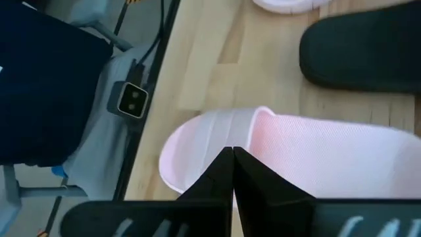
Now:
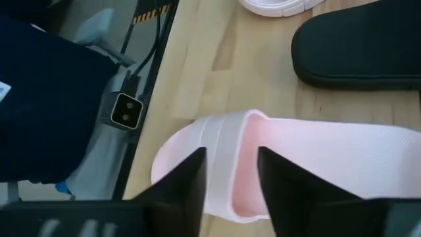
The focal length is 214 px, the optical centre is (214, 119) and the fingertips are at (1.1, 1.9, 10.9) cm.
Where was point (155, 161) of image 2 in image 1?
[163, 151]
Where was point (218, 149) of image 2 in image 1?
[228, 143]
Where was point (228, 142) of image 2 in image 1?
[238, 137]
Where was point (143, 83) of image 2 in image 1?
[147, 71]
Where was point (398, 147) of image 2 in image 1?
[393, 148]
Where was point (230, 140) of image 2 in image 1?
[240, 135]
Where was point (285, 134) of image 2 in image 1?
[291, 130]
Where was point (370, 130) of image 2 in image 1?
[369, 131]
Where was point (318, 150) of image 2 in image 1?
[321, 146]
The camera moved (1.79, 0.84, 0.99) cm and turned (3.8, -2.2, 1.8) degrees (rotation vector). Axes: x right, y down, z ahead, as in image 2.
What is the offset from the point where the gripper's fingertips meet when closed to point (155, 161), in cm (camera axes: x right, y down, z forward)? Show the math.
Same point in image 1: (163, 151)
Lens distortion: small
With the camera's turn undone = (163, 151) rotated by (-3.8, 2.2, -1.8) degrees = (172, 167)
Parallax in x = 172 - 155 = 17 px
Pixels from centre = 172 - 214 = -42 px
Depth = (focal length × move right - pixels from centre × move ahead) / parallax = (214 × 1.79 - (-42) × 0.99) / 17 = (383.06 - (-41.58)) / 17 = 424.64 / 17 = 25.0 cm
Right of the camera = (x - centre x) × depth / focal length = (155 - 214) × 25.0 / 214 = -6.9 cm
Down from the camera = (y - centre y) × depth / focal length = (161 - 119) × 25.0 / 214 = 4.9 cm
Offset = (right, down, depth) - fingertips = (-6.9, 4.9, 25.0) - (1.1, 1.9, 10.9) = (-8.0, 3.0, 14.1) cm
Would the fingertips close on that exact spot? no
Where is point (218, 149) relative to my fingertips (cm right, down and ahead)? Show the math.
Same point in image 1: (228, 143)
Lens distortion: small
With the camera's turn undone = (228, 143) rotated by (-3.8, 2.2, -1.8) degrees = (237, 157)
Parallax in x = 237 - 218 = 19 px
Pixels from centre = 237 - 214 = 23 px
Depth = (focal length × move right - pixels from centre × move ahead) / parallax = (214 × 1.79 - 23 × 0.99) / 19 = (383.06 - 22.77) / 19 = 360.29 / 19 = 19.0 cm
Right of the camera = (x - centre x) × depth / focal length = (218 - 214) × 19.0 / 214 = 0.4 cm
Down from the camera = (y - centre y) × depth / focal length = (149 - 119) × 19.0 / 214 = 2.7 cm
Offset = (right, down, depth) - fingertips = (0.4, 2.7, 19.0) - (1.1, 1.9, 10.9) = (-0.7, 0.8, 8.1) cm
Would the fingertips close on that exact spot? no
